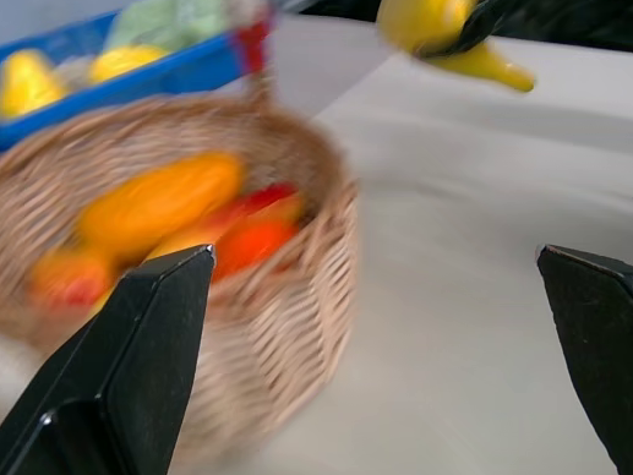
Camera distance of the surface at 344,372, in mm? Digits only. 262
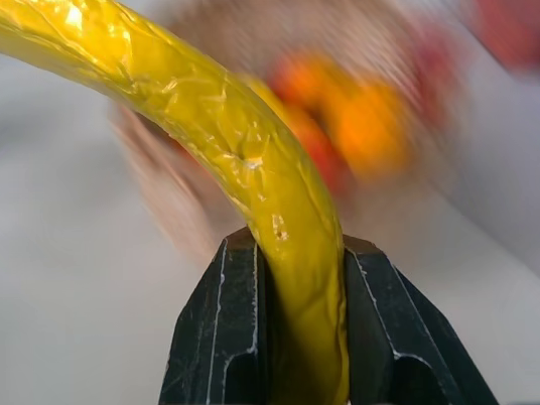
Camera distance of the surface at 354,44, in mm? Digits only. 286
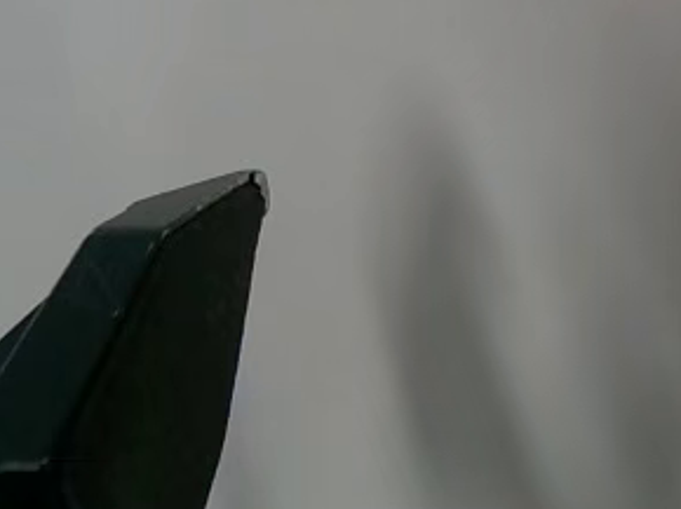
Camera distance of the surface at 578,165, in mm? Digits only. 156
